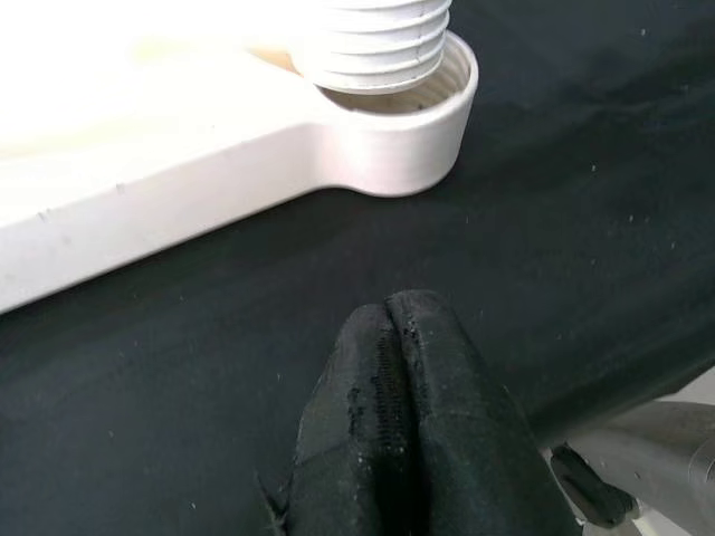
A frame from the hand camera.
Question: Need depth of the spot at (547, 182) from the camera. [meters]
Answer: 0.220

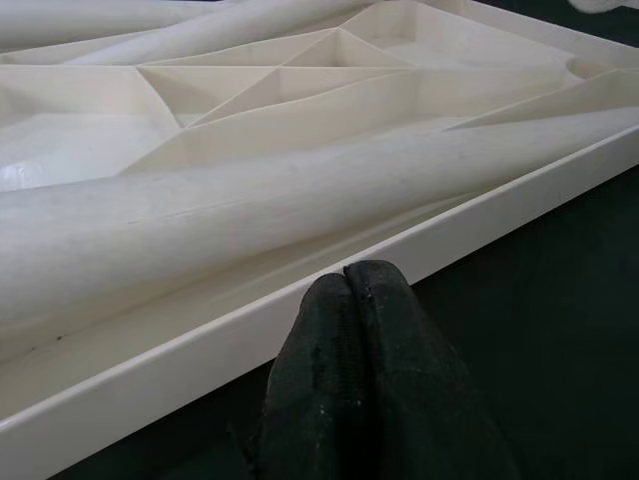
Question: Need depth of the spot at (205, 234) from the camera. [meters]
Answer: 0.132

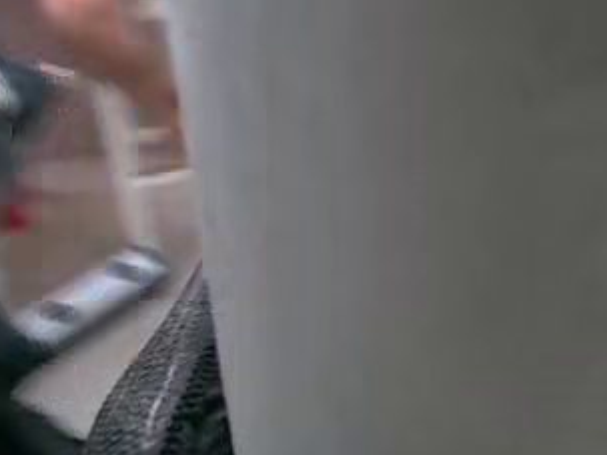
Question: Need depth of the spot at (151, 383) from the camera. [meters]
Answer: 0.069

